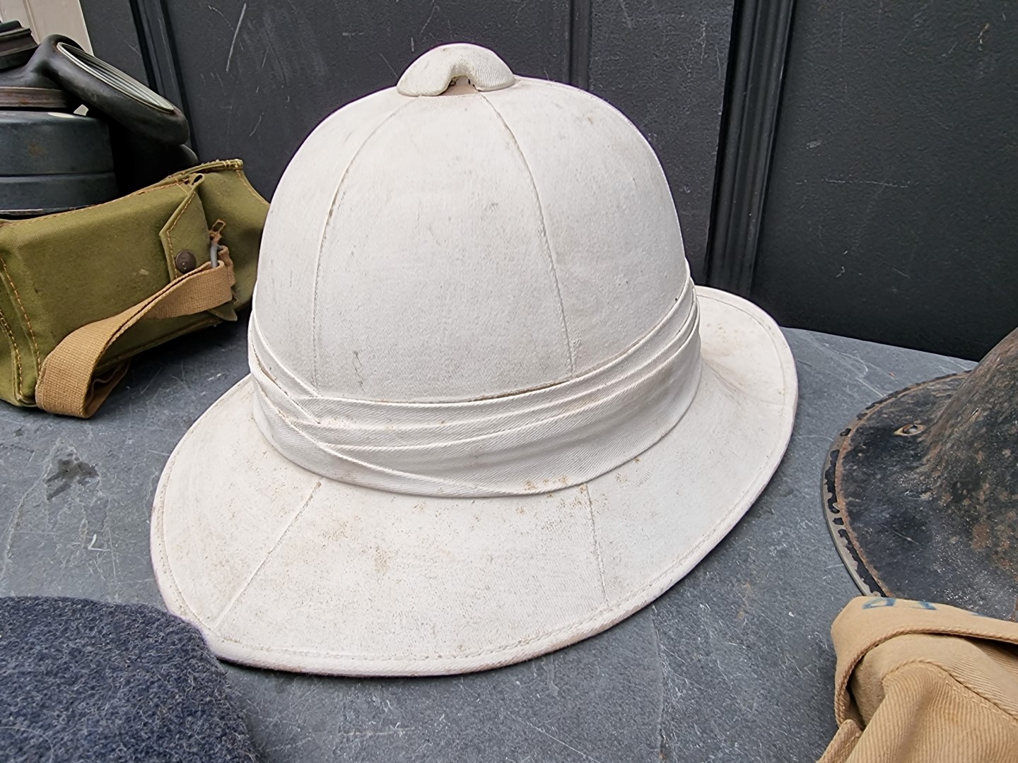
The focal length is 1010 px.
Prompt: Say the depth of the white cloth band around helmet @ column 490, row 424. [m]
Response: About 0.471 m.

